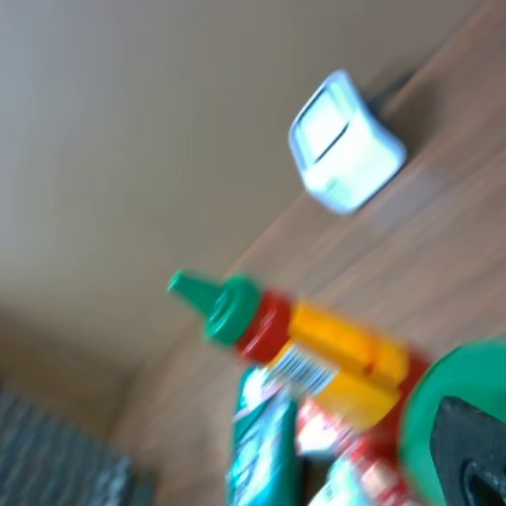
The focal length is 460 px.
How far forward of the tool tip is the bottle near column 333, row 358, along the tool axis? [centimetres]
12.4 cm

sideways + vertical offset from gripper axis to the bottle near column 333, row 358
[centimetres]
right by 6.3 cm / down by 8.1 cm

